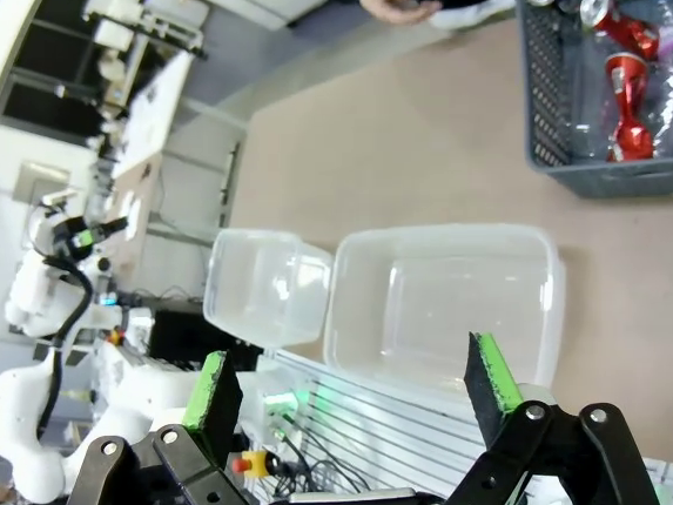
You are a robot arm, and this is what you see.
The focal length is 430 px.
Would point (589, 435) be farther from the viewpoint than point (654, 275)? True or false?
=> false
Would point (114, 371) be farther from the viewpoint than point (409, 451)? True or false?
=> true
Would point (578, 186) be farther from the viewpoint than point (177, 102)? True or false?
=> false
